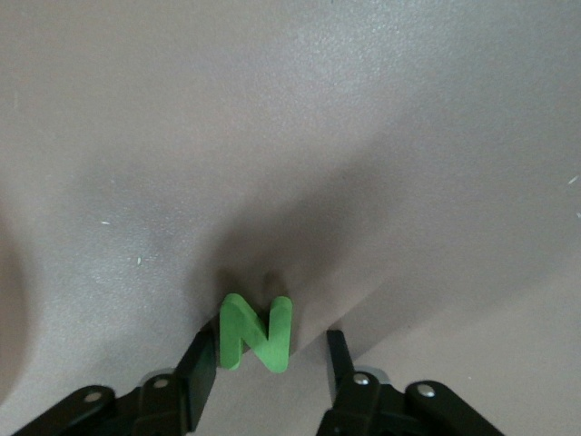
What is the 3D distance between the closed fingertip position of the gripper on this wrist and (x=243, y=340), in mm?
18

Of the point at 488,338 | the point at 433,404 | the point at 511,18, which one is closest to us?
the point at 433,404

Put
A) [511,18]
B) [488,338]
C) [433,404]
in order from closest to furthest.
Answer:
[433,404] → [511,18] → [488,338]

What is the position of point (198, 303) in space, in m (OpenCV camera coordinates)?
(-0.040, 0.036, 0.150)

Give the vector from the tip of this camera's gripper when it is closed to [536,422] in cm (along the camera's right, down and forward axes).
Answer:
(12.6, 3.6, 0.0)

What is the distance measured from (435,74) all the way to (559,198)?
7.1 cm

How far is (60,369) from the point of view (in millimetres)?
158

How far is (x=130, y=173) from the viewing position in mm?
136

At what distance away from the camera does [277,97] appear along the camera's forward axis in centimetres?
12.9

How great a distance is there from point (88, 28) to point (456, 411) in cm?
17.1

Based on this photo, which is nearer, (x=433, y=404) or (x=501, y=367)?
(x=433, y=404)

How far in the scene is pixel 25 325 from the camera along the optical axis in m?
0.153

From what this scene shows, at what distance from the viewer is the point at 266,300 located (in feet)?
0.490

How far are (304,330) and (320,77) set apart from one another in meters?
0.103

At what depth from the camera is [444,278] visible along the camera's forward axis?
147 mm

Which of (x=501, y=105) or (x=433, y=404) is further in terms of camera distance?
(x=501, y=105)

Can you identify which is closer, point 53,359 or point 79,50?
point 79,50

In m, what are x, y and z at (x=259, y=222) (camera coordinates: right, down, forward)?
(-0.013, 0.001, 0.141)

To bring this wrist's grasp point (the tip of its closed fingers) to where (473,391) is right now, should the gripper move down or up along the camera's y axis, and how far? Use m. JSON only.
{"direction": "down", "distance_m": 0.020}

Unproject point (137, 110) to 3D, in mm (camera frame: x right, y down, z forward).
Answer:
(-58, -41, 130)

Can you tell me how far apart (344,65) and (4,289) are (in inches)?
6.56

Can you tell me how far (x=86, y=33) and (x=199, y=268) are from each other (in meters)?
0.096

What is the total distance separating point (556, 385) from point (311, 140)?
15.7cm

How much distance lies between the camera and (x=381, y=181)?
0.449ft

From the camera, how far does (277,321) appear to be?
14.5 centimetres

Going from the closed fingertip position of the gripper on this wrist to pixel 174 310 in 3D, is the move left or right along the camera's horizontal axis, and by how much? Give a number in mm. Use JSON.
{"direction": "left", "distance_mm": 40}

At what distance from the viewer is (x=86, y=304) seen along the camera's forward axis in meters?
0.150
